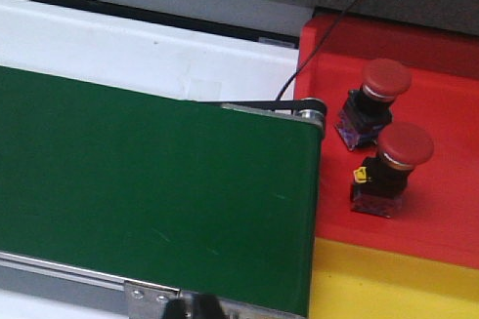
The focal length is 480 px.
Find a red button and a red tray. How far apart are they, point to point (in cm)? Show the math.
Red button: at (387, 78), depth ≈ 37.5 cm
Red tray: at (450, 219), depth ≈ 39.9 cm
Difference in the image plane ≈ 12.6 cm
Depth difference = 39.9 - 37.5 = 2.4 cm
Distance = √(difference in the image plane² + depth difference²) = √(12.6² + 2.4²) = 12.8 cm
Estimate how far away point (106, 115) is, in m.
0.354
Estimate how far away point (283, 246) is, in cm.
30.4
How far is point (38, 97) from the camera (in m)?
0.359
